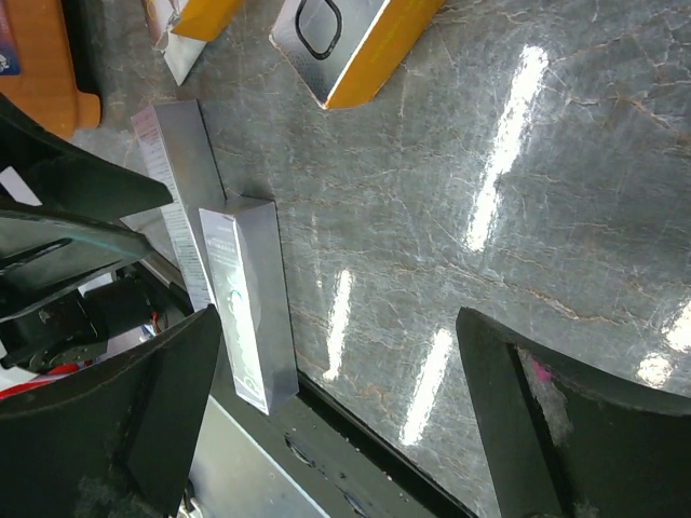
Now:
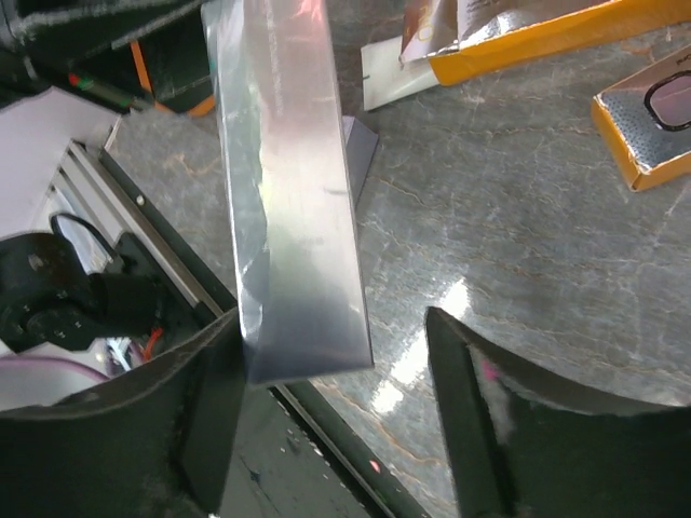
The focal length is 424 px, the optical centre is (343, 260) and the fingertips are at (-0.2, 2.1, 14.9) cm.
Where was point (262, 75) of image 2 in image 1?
out of view
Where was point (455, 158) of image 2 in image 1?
[249, 110]
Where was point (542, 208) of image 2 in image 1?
[319, 139]
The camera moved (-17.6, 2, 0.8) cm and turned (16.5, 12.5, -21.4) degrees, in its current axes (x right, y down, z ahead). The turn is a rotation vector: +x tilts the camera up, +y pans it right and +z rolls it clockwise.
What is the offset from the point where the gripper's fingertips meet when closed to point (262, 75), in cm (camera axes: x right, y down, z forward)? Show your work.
Same point in image 1: out of view, so can't triangulate
Depth ≈ 13.5 cm
Right of the camera = (x - centre x) × depth / focal length = (262 - 343) × 13.5 / 424 = -2.6 cm
Down from the camera = (y - centre y) × depth / focal length = (75 - 260) × 13.5 / 424 = -5.9 cm
Offset = (right, down, depth) - fingertips = (-2.6, -5.9, 13.5) - (-0.2, 2.1, 14.9) = (-2.4, -8.0, -1.4) cm
Is that point where the fingertips would close? no
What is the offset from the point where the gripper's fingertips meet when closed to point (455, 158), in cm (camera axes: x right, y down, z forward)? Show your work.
Same point in image 1: (249, 110)
Lens distortion: small
Without the rotation = (249, 110) rotated by (-16.5, -12.5, 21.4) degrees = (198, 191)
Parallax in x = 198 - 455 = -257 px
Pixels from centre = 198 - 343 = -145 px
Depth = (focal length × move right - pixels from centre × move ahead) / parallax = (424 × (-17.6) - (-145) × 0.8) / (-257) = (-7462.4 - (-116)) / (-257) = -7346.4 / (-257) = 28.6 cm
Right of the camera = (x - centre x) × depth / focal length = (455 - 343) × 28.6 / 424 = 7.6 cm
Down from the camera = (y - centre y) × depth / focal length = (158 - 260) × 28.6 / 424 = -6.9 cm
Offset = (right, down, depth) - fingertips = (7.6, -6.9, 28.6) - (-0.2, 2.1, 14.9) = (7.8, -9.0, 13.7) cm
Is that point where the fingertips would close? no
